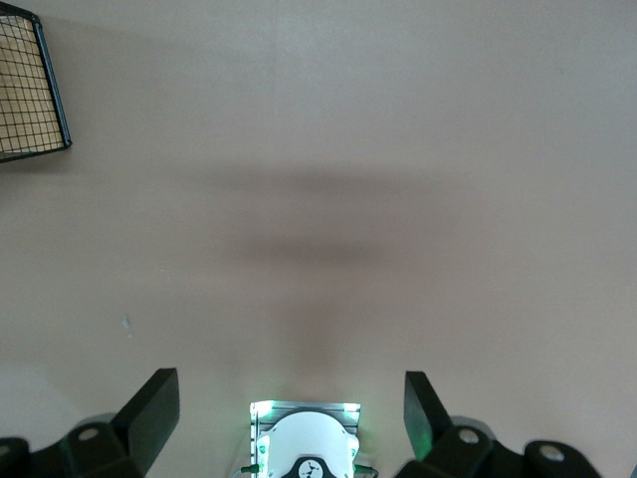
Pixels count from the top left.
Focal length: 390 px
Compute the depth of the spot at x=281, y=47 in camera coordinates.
47.8 centimetres
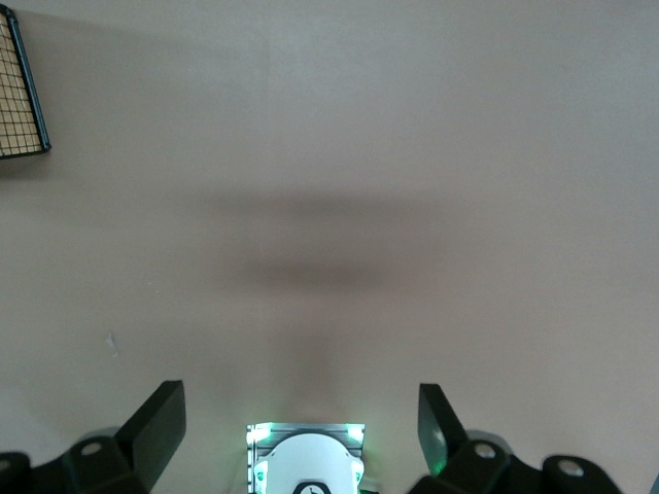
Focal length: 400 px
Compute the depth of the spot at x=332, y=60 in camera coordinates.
48.1 centimetres
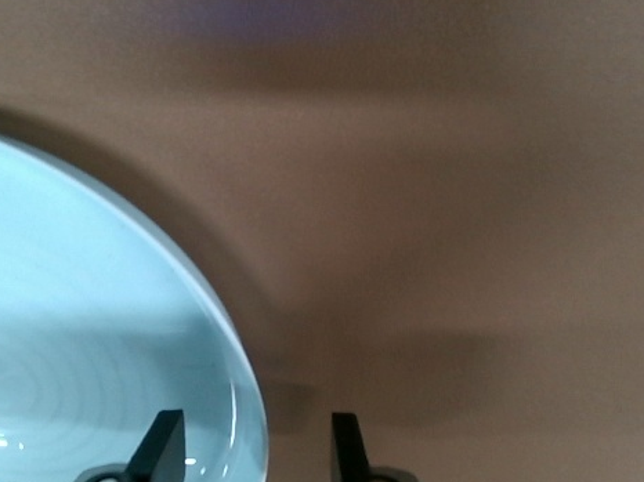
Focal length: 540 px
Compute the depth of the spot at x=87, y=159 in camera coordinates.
13.1 centimetres
